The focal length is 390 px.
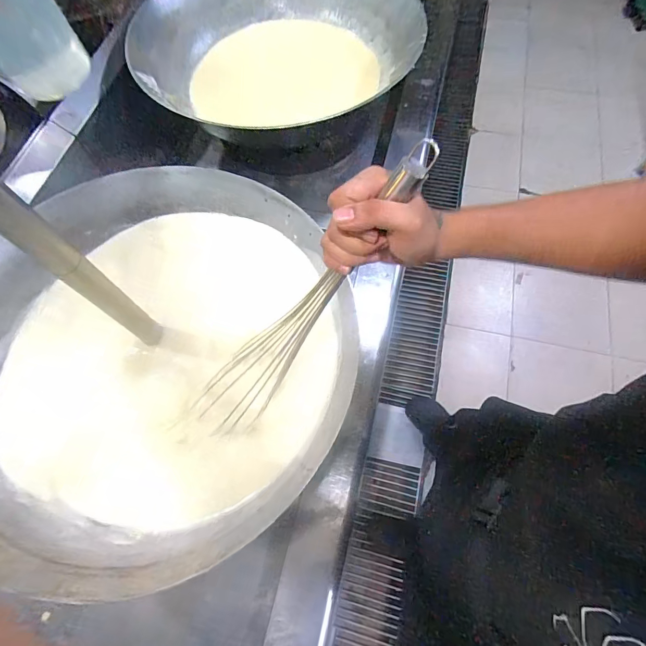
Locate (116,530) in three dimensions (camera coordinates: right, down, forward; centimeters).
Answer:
(-30.1, 30.3, 57.7)

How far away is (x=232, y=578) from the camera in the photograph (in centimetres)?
68.9

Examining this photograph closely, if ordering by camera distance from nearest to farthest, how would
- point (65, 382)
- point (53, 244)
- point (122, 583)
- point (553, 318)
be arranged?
point (53, 244) → point (122, 583) → point (65, 382) → point (553, 318)

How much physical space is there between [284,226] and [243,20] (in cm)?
76.6

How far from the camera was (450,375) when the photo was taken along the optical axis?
1.659 m

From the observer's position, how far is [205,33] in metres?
1.086

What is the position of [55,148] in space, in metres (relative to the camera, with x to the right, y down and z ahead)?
(-0.578, -0.378, 0.854)

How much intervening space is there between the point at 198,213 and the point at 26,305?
0.354 meters

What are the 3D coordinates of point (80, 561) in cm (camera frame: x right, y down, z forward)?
(-31.9, 31.4, 51.9)

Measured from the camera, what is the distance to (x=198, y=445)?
1.968 ft

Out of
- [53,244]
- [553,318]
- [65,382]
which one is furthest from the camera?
[553,318]

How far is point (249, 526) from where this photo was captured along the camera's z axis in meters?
0.500

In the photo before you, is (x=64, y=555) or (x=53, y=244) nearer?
(x=53, y=244)

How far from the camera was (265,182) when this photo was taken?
1070 millimetres

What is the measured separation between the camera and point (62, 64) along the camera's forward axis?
69.8cm

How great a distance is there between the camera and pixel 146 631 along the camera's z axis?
0.643m

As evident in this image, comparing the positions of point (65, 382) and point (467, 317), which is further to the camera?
point (467, 317)

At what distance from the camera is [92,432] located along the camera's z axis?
64.3cm

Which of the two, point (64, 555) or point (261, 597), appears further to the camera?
point (261, 597)

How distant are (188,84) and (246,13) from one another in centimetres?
24.7

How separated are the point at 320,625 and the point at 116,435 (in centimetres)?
44.3

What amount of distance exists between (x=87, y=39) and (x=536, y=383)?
6.941ft

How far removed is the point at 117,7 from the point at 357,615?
73.59 inches
